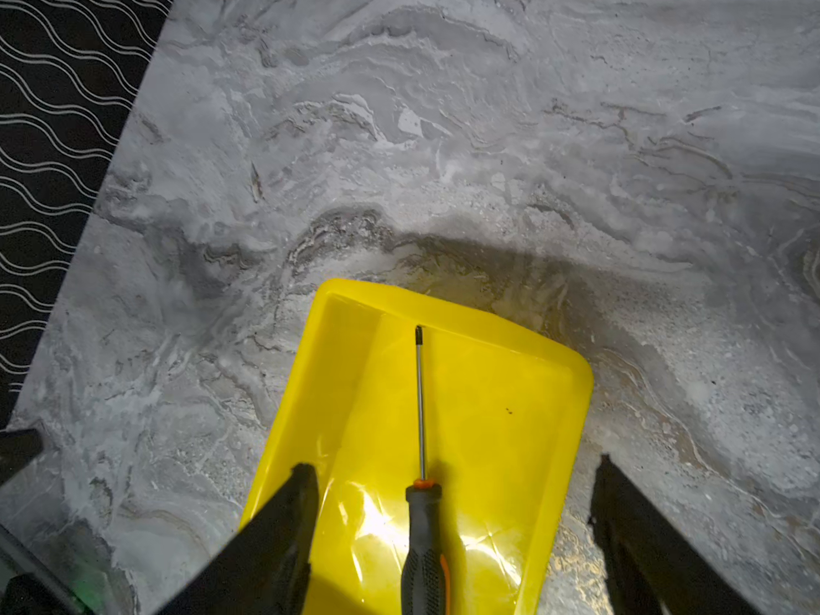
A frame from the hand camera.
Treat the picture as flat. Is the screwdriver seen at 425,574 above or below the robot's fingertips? The screwdriver seen at 425,574 appears below the robot's fingertips in the picture.
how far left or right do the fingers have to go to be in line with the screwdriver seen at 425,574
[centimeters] The side-to-side move that centers the gripper on the screwdriver seen at 425,574 is 1.9 centimeters left.
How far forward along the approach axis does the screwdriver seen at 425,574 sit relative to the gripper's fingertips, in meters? Only counting the approach direction, the screwdriver seen at 425,574 is forward of the fingertip plane by 0.064 meters.
